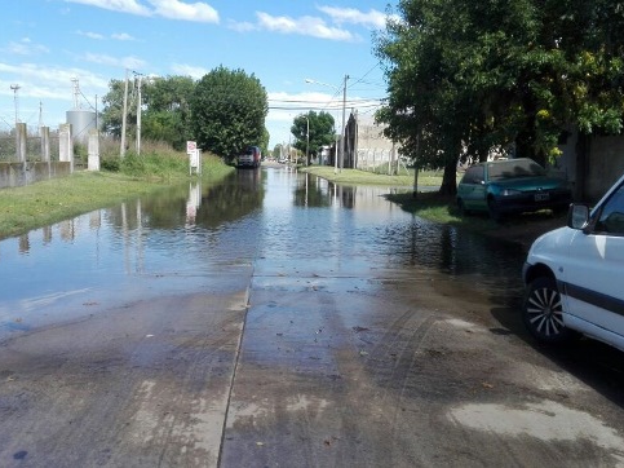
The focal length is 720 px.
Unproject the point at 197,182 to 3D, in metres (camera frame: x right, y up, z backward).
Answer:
(-6.82, 3.02, -42.43)

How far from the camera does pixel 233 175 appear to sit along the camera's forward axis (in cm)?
5806

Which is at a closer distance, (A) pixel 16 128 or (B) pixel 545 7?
(B) pixel 545 7

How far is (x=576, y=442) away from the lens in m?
4.59

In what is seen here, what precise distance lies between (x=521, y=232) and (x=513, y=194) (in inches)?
49.8

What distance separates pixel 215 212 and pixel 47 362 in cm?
1565

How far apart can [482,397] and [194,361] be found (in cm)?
242

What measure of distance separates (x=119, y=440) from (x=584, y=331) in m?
3.84

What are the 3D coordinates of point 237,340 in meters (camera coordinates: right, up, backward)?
(-0.72, -1.02, -6.86)

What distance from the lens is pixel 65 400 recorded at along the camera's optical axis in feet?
17.0

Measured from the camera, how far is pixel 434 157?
1017 inches

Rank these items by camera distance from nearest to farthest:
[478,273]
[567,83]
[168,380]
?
[168,380], [478,273], [567,83]

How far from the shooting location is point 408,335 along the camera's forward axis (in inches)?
284

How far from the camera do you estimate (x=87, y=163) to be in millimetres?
42320

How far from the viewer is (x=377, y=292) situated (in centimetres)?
949

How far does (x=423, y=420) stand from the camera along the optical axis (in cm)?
490

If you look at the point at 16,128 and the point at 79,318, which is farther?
the point at 16,128

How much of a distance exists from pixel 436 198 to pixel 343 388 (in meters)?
22.7

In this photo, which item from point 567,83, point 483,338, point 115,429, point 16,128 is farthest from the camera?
point 16,128

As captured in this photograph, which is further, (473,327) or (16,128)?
(16,128)

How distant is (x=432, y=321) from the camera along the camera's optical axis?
7.88 metres

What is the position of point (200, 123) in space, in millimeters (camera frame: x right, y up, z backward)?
(-10704, 10638, -68960)

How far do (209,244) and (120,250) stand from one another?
5.85 ft
